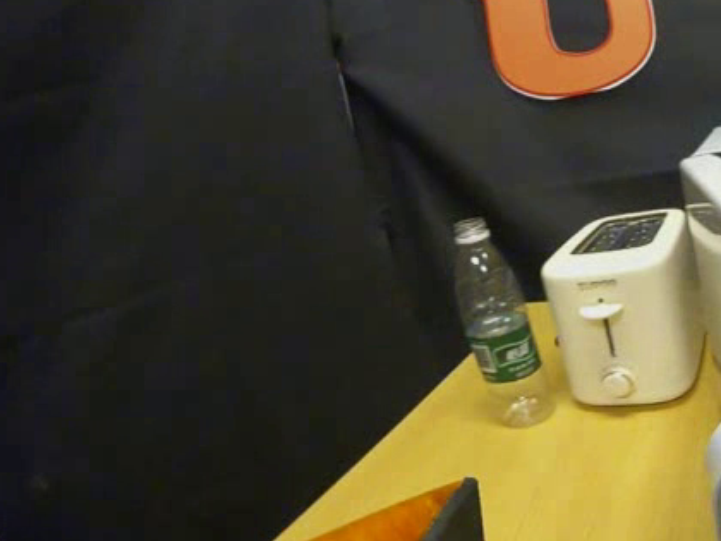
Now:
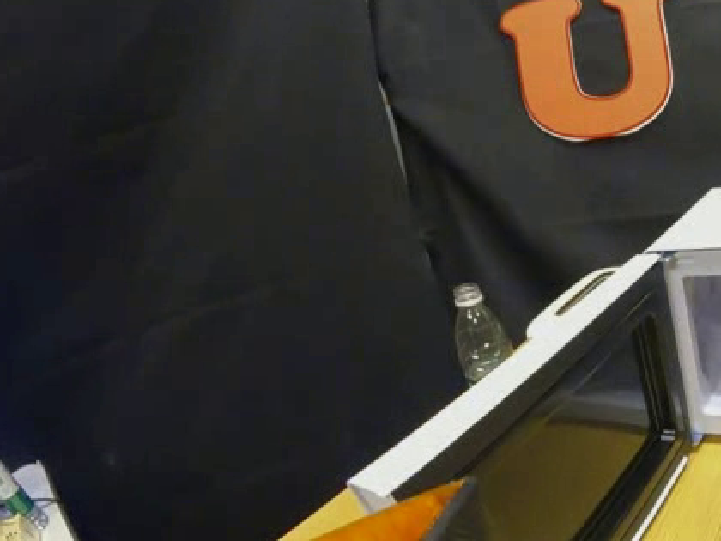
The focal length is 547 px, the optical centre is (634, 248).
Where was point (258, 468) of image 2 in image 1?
[204, 488]
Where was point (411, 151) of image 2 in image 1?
[363, 122]
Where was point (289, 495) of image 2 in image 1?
[241, 520]
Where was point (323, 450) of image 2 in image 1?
[273, 468]
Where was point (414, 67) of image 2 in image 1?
[372, 31]
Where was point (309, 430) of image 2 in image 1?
[259, 441]
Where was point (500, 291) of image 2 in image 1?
hidden
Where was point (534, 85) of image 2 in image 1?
[505, 43]
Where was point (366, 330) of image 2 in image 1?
[318, 320]
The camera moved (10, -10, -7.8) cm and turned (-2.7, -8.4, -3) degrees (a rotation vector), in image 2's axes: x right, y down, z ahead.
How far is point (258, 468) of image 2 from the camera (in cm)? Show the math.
In image 1: (204, 488)
Lens distortion: too large to triangulate
Depth by eye: about 75.9 cm
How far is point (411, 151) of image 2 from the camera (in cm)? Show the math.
In image 1: (363, 122)
Lens distortion: too large to triangulate
Depth by eye: about 94.5 cm
